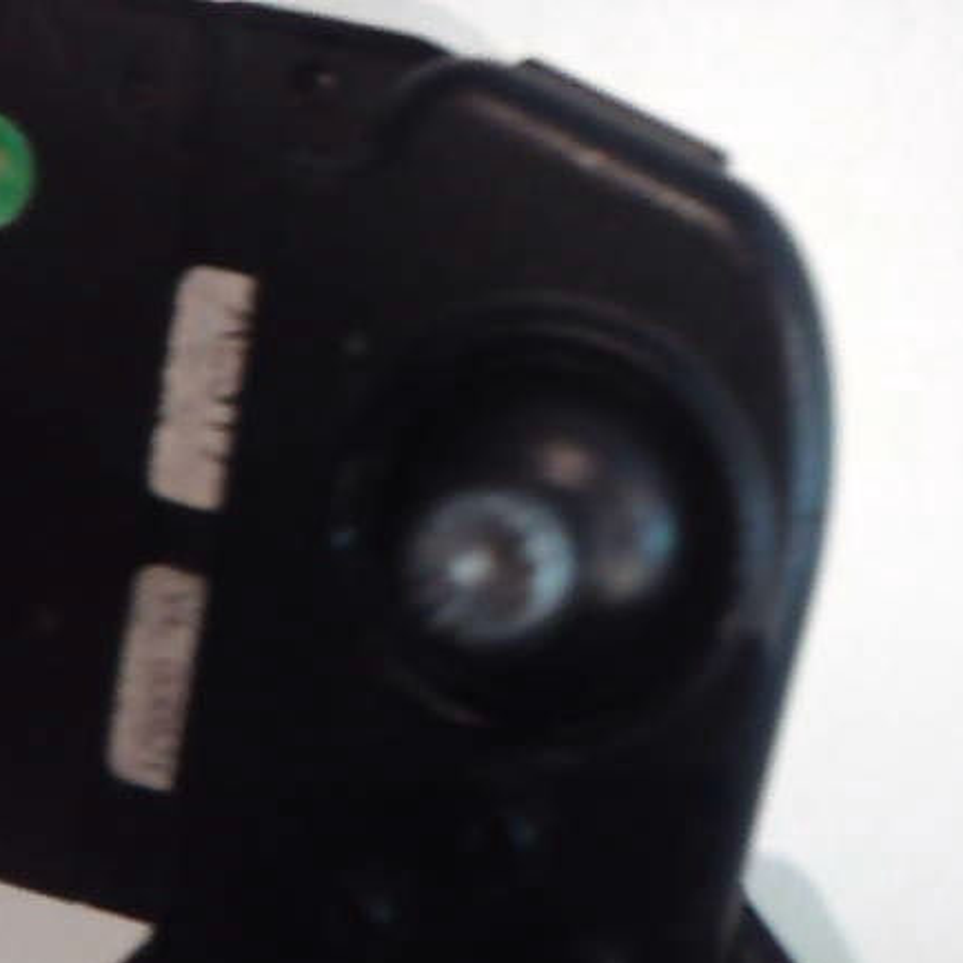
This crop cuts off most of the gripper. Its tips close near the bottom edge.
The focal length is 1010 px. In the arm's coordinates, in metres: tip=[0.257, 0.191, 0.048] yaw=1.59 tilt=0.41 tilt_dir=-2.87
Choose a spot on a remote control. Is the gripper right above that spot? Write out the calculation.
Remote control: pixel (338, 555)
Going straight down, the gripper lands at: (479, 921)
Error right in the image ~ -0.007 m
Error up in the image ~ 0.038 m
Image right, in the arm's axes = (cos(yaw), sin(yaw)) = (cos(1.59), sin(1.59)) = (-0.019, 1.000)
Image up, in the arm's axes = (-sin(yaw), cos(yaw)) = (-1.000, -0.019)
Move = error right * image right + error up * image up = -0.007 * (-0.019, 1.000) + 0.038 * (-1.000, -0.019) = (-0.038, -0.008) m
New position = tip + move = (0.257, 0.191) + (-0.038, -0.008) = (0.219, 0.183) m
Distance to move = sqrt((-0.038)**2 + (-0.008)**2) = 0.039 m
Lined up (within 0.02 m)? 0.039 >= 0.02, so no
